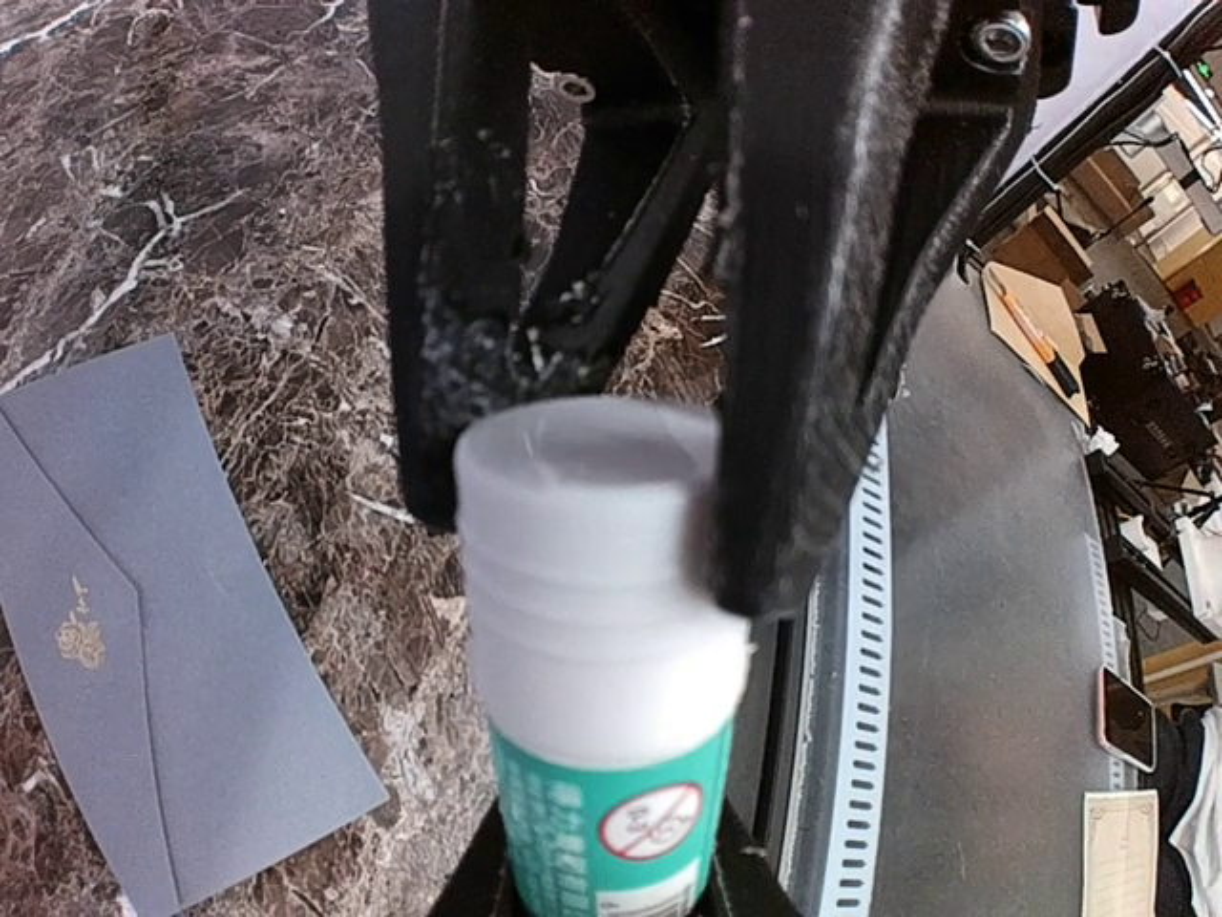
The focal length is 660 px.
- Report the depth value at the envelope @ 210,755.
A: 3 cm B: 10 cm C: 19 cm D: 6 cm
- C
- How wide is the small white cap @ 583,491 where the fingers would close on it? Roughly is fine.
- 2 cm
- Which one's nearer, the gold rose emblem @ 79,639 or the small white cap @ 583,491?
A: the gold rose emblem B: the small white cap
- B
